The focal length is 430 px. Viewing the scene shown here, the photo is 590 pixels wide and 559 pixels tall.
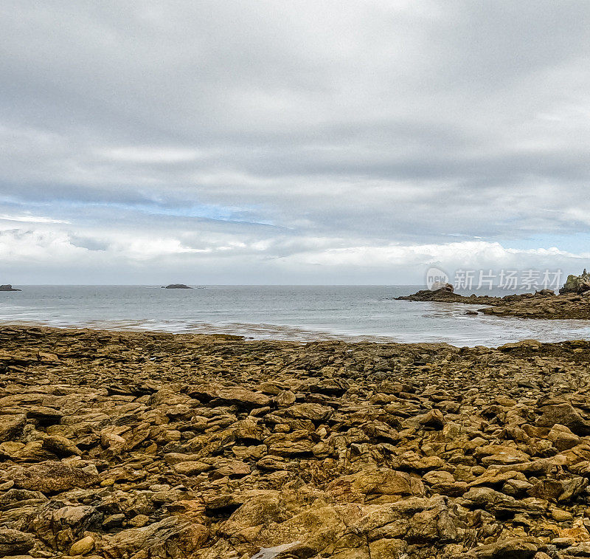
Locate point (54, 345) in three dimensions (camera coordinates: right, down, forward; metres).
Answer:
(-13.44, 3.68, 23.88)

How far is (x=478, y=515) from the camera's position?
18.6 feet

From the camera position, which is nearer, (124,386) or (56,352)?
(124,386)

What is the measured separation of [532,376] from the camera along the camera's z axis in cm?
1572

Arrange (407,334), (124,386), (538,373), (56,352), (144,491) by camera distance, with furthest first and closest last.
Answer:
(407,334) > (56,352) > (538,373) > (124,386) > (144,491)

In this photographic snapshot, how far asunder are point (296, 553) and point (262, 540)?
57cm

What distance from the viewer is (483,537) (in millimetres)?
5258

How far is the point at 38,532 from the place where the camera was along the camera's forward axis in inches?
205

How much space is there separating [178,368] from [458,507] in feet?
45.5

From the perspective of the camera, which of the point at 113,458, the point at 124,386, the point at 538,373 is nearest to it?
the point at 113,458

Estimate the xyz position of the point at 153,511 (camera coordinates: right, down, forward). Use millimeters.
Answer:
(-1982, 3234, 5953)

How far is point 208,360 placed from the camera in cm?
2005

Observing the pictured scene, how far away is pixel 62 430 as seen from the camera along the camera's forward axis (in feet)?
28.2

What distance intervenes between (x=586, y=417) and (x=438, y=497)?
5691 mm

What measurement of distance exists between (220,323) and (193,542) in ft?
136

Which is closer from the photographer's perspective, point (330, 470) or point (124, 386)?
point (330, 470)

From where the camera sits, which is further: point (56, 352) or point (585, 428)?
point (56, 352)

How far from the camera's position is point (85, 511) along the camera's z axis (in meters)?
5.58

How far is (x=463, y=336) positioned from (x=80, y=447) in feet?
101

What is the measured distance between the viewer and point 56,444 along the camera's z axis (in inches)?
304

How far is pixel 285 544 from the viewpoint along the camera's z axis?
4988 mm

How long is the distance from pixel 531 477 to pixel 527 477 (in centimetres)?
7

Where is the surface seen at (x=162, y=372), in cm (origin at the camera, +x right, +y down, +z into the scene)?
(-518, 363, 1667)
